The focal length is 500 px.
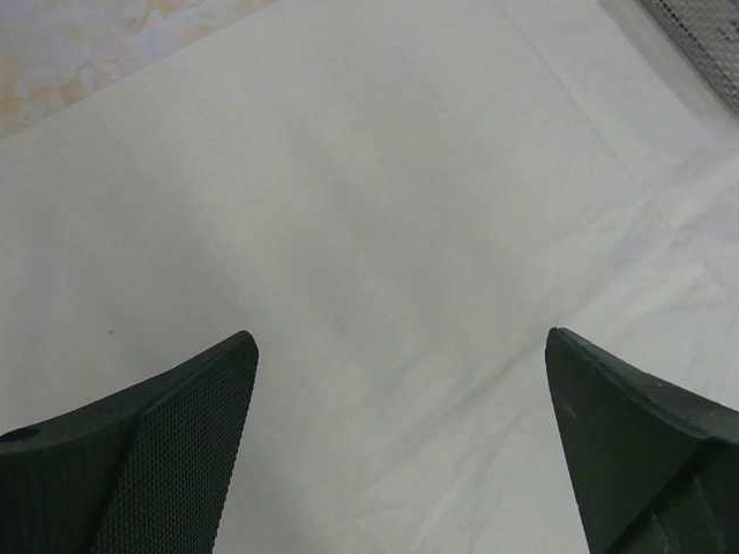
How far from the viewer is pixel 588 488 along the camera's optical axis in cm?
11.1

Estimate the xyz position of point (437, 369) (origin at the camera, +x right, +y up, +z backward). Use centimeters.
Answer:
(4.3, -5.9, -31.5)

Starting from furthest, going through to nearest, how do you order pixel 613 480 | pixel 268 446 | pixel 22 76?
pixel 22 76
pixel 268 446
pixel 613 480

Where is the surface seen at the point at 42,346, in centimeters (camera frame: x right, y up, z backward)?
(-18.8, -4.0, -29.7)

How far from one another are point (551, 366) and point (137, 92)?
12.34 inches

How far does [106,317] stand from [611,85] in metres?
0.386

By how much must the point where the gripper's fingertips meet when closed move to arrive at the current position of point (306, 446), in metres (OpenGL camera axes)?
(-0.047, -0.081, -0.150)

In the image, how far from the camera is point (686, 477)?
7.2 centimetres

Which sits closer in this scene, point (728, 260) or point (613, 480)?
point (613, 480)

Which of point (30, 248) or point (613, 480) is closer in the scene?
point (613, 480)

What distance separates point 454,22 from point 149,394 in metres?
0.356

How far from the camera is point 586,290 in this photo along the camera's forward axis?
33.5 cm

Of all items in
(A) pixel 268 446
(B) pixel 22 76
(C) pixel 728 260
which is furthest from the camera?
(C) pixel 728 260

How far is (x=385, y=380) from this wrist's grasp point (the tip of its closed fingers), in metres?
0.168

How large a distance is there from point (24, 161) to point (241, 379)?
10.63 inches

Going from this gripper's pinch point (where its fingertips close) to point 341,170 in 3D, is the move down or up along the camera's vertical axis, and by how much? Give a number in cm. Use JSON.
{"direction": "up", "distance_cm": 9.0}

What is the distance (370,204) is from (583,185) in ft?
0.512

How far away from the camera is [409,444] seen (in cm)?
30.5

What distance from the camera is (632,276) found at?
0.340 m

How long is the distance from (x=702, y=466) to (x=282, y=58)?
1.136ft

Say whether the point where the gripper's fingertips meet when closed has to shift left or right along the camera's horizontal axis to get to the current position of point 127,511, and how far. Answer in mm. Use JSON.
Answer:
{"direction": "left", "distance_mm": 48}

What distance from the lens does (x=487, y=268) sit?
331 millimetres

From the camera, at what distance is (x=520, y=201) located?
342 mm

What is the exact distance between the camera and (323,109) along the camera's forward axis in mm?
341

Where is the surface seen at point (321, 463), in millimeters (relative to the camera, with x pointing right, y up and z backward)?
(-28, -111, -298)

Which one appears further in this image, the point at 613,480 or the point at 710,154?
the point at 710,154

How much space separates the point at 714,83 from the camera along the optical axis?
1.226 ft
